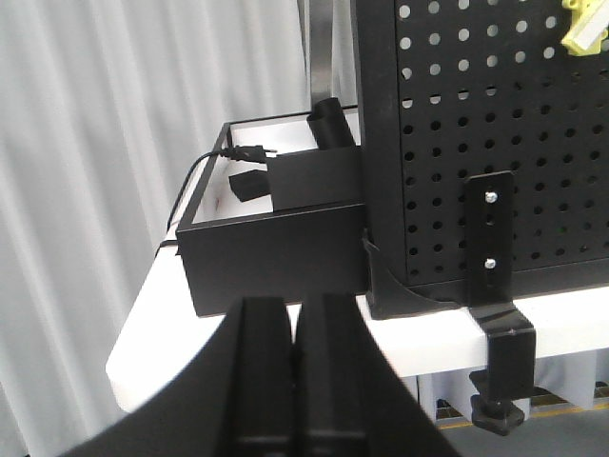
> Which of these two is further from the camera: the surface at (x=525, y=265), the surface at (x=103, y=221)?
That would be the surface at (x=103, y=221).
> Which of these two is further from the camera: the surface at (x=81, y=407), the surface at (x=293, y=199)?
That would be the surface at (x=81, y=407).
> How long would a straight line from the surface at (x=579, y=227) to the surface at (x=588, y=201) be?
Close to 1.7 cm.
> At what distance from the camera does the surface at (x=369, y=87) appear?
Roughly 26.7 cm.
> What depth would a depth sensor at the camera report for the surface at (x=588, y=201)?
Estimated at 29.9 cm.
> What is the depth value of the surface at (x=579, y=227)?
Around 30.4 cm.
